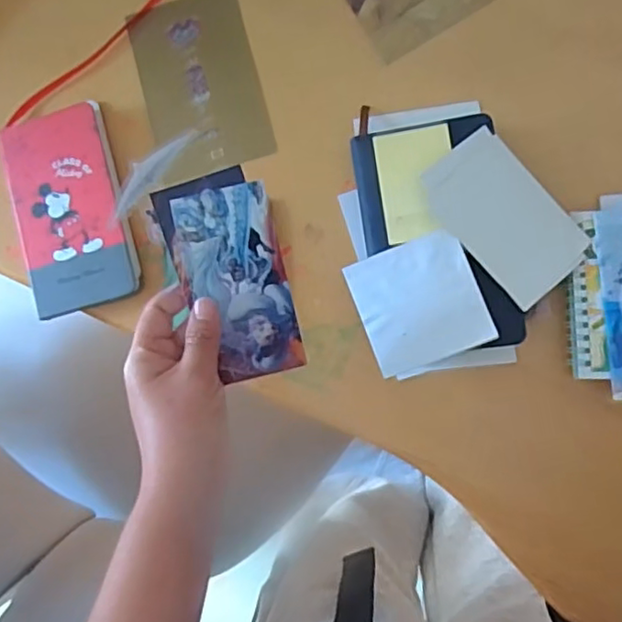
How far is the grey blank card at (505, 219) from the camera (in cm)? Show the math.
Edge pixels: (443, 156), (559, 283)
Actual size ≈ 11.4 cm
Size in pixels = √((559 - 443)² + (283 - 156)²) = 172 px
Focal length ≈ 620 px
Distance = focal length × actual size / size in pixels = 620 × 11.4 / 172 = 41.1 cm
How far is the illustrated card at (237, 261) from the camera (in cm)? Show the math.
Edge pixels: (198, 177), (263, 376)
Actual size ≈ 12.3 cm
Size in pixels = √((263 - 198)² + (376 - 177)²) = 209 px
Distance = focal length × actual size / size in pixels = 620 × 12.3 / 209 = 36.5 cm
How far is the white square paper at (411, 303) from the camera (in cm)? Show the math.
Edge pixels: (362, 324), (476, 280)
Actual size ≈ 8.1 cm
Size in pixels = √((476 - 362)² + (324 - 280)²) = 122 px
Distance = focal length × actual size / size in pixels = 620 × 8.1 / 122 = 41.2 cm
